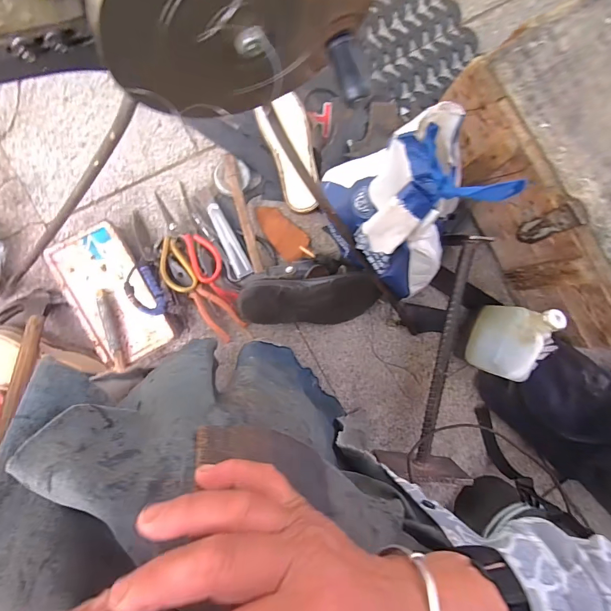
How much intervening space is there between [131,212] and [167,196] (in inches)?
2.63

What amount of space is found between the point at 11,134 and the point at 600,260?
3.051ft

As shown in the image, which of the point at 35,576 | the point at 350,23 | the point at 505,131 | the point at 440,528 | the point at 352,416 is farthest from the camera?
the point at 352,416

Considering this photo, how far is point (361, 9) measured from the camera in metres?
0.230

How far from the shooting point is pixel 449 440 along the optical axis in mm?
678

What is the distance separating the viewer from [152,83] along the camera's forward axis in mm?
220

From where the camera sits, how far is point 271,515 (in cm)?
17.1

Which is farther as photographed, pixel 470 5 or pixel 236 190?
pixel 470 5

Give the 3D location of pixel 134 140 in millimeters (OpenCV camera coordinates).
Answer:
(-298, -287, 629)

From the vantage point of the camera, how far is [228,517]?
162mm

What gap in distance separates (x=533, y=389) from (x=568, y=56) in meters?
0.496

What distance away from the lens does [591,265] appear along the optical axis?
19.63 inches

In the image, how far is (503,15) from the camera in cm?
69.9

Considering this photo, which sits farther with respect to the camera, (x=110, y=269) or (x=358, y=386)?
(x=358, y=386)

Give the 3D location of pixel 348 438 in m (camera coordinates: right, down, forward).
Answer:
(0.077, 0.238, 0.649)

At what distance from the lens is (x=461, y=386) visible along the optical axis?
26.99 inches

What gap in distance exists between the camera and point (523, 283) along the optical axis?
628 mm

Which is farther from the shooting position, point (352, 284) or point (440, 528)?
point (352, 284)

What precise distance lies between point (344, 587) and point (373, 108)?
69.9 cm

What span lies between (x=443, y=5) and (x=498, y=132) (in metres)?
0.379

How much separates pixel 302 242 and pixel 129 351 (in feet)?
1.125

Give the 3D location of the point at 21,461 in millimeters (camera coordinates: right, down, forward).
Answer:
(-160, 88, 204)

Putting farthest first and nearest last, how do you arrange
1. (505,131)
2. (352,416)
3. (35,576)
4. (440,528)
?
(352,416) > (505,131) > (440,528) > (35,576)
